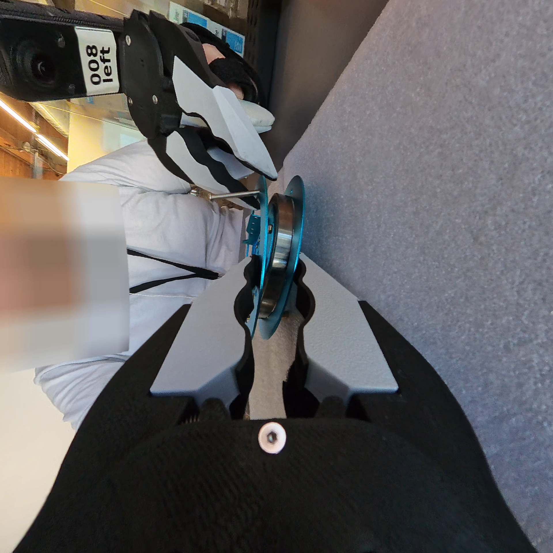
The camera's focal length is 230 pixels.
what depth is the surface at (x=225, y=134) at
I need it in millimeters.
Depth: 150 mm.
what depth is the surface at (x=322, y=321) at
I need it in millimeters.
Depth: 86 mm.
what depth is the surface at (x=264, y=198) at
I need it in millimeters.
Depth: 135 mm.
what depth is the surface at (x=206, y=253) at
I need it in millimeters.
Depth: 426 mm.
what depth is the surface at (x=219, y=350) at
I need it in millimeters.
Depth: 75 mm.
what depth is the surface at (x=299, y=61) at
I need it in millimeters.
Depth: 212 mm.
